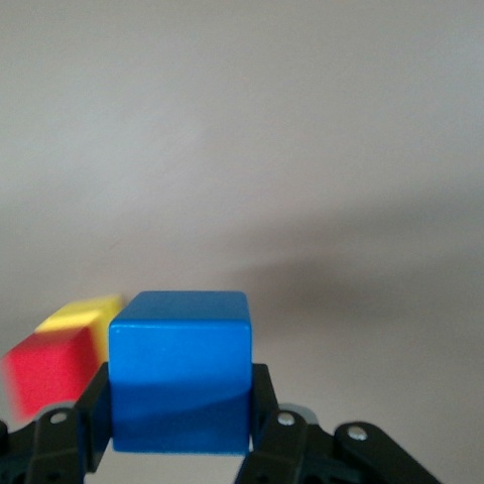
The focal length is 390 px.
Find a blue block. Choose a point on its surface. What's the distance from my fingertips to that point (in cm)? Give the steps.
Where the fingertips would meet: at (186, 385), depth ≈ 16.4 cm
Blue block: at (179, 367), depth ≈ 13.5 cm
Ahead = object depth − fingertip depth = 13.5 − 16.4 = -2.9 cm
Right of the fingertips ≈ 0.0 cm
Down from the fingertips ≈ -1.7 cm
Total distance = √(ahead² + right² + down²) = √((-2.9)² + 0.0² + (-1.7)²) = 3.4 cm
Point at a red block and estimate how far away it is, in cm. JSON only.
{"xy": [51, 374], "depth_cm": 27.2}
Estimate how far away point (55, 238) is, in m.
0.35
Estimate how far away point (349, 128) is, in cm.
31.7
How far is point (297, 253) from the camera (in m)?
0.34
